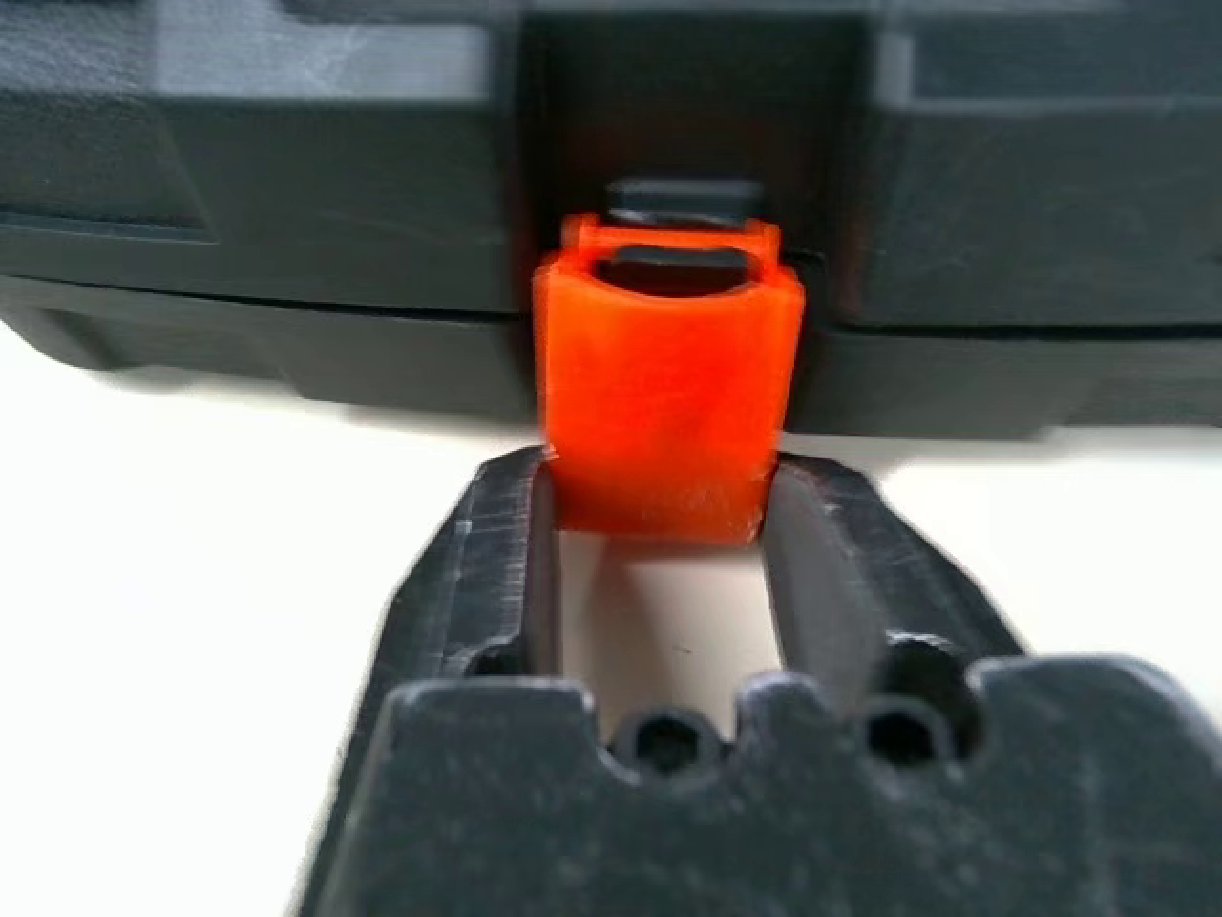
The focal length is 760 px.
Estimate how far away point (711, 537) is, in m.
0.100
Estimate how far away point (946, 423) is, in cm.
10.8
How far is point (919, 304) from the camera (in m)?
0.085
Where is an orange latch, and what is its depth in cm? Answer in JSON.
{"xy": [659, 390], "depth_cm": 8.4}
